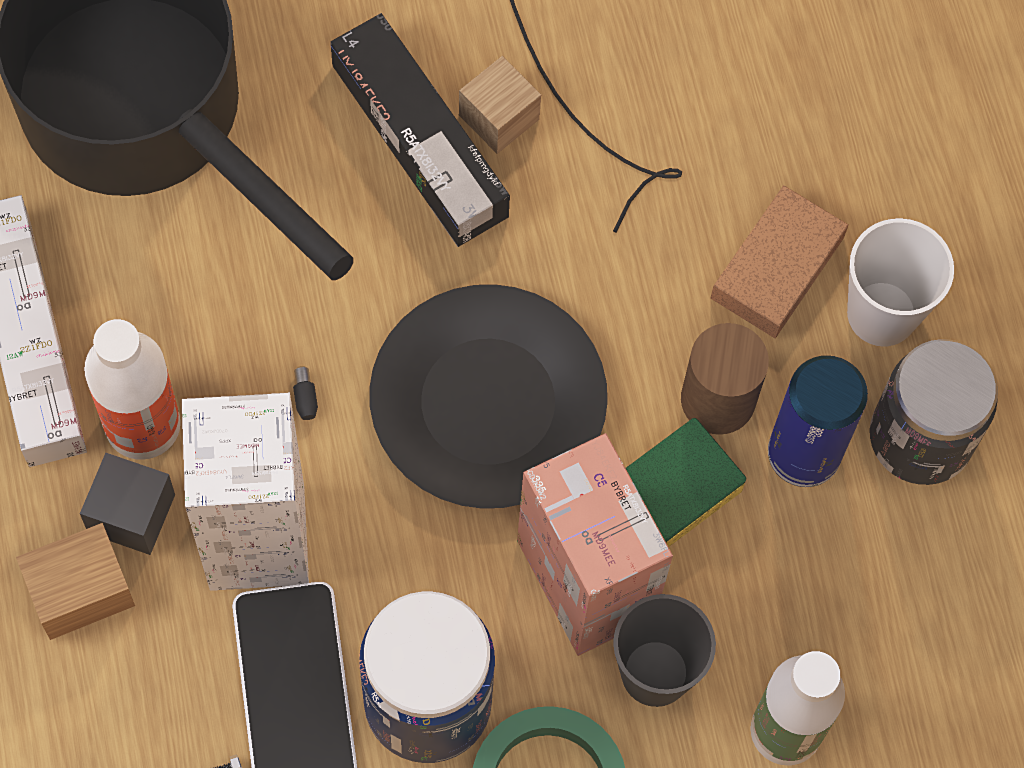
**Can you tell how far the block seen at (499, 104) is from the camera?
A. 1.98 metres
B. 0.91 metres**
A.

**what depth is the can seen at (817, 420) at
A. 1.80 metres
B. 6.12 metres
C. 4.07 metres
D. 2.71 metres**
A.

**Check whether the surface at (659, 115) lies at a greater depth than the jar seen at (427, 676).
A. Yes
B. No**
A.

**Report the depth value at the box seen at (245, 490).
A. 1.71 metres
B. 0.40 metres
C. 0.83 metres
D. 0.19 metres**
A.

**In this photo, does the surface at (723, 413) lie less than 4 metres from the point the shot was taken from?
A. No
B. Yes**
B.

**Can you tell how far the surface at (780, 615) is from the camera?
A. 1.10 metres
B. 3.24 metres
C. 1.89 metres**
C.

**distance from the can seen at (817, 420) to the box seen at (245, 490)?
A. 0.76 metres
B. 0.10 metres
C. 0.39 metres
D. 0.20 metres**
C.

